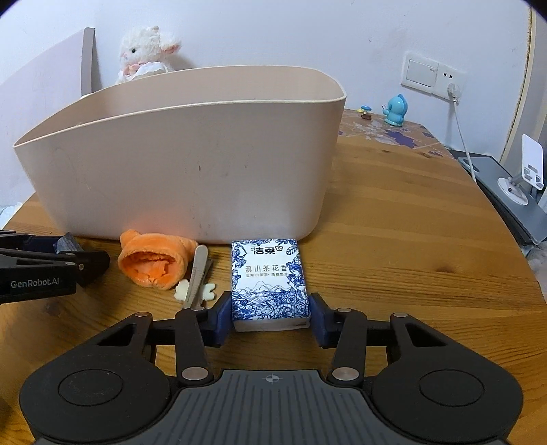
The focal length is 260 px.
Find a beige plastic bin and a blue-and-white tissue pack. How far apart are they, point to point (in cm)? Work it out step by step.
Beige plastic bin: at (219, 153), depth ≈ 13.7 cm
Blue-and-white tissue pack: at (268, 286), depth ≈ 14.2 cm
Difference in the image plane ≈ 8.0 cm
Depth difference = 14.2 - 13.7 = 0.5 cm
Straight-line distance = √(difference in the image plane² + depth difference²) = √(8.0² + 0.5²) = 8.0 cm
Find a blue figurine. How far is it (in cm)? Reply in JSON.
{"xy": [397, 105], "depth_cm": 44.3}
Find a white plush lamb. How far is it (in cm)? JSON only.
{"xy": [145, 50], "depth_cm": 37.4}
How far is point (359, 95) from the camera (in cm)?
51.1
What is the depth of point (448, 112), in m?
0.486
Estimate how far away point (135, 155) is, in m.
0.133
